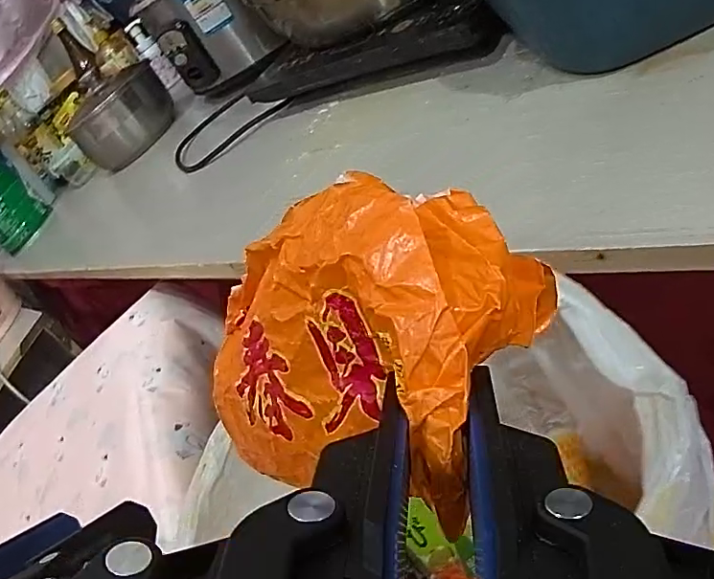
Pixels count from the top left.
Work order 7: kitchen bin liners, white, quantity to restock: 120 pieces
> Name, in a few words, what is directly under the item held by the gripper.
A bin with a white liner
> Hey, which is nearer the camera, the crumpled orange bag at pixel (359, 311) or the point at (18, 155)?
The crumpled orange bag at pixel (359, 311) is the nearer one.
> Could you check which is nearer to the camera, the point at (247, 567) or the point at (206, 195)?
The point at (247, 567) sits closer.
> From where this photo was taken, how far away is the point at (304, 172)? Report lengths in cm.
It's 48.3 cm away.
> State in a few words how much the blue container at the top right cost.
Can't tell from the photo
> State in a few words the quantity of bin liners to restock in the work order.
120 pieces
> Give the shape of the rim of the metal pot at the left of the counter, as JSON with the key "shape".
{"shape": "round"}
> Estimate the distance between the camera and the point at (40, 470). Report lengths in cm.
It's roughly 47.0 cm from the lens.
